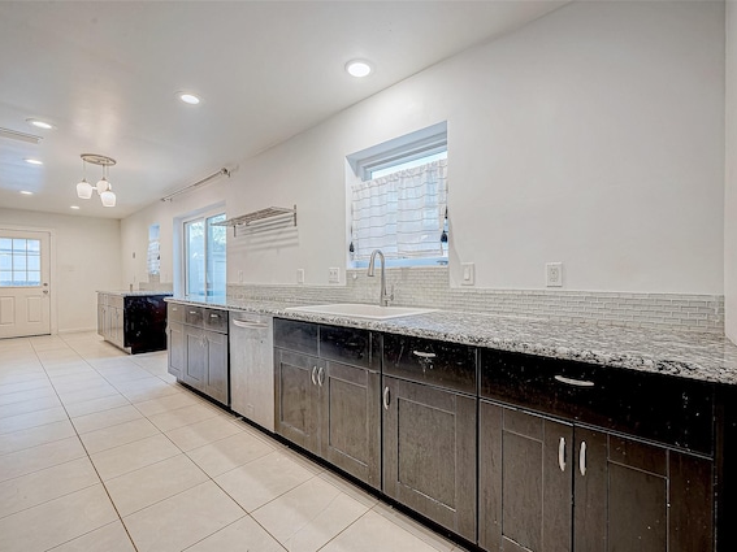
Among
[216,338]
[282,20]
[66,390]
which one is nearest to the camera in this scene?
[282,20]

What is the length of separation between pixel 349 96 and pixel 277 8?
0.90 metres

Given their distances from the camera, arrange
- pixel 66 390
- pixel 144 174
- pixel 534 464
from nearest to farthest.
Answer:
pixel 534 464 → pixel 66 390 → pixel 144 174

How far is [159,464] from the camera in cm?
202

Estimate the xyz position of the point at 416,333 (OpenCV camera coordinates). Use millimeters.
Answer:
(197, 233, 1435)

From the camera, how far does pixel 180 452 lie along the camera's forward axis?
216 cm

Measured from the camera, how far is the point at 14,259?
6503 mm

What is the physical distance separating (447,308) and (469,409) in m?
0.88

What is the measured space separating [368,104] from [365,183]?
0.58 m

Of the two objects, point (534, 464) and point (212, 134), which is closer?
point (534, 464)

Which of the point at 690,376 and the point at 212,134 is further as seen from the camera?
the point at 212,134

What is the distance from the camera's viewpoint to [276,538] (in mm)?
1448

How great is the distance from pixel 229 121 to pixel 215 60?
864 millimetres

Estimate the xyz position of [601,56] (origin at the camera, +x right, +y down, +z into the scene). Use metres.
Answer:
(1.05, -0.99, 1.58)

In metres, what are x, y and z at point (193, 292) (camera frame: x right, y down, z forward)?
(-2.77, 0.27, 5.56)

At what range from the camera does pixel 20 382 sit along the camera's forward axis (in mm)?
3672

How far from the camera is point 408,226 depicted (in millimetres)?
2340

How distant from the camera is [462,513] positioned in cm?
132

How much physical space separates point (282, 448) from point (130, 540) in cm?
89

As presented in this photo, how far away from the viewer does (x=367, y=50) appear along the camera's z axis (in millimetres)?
2049

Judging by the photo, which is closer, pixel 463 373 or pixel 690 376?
pixel 690 376

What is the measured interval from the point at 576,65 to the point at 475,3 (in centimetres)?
57

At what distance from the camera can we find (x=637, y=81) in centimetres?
149
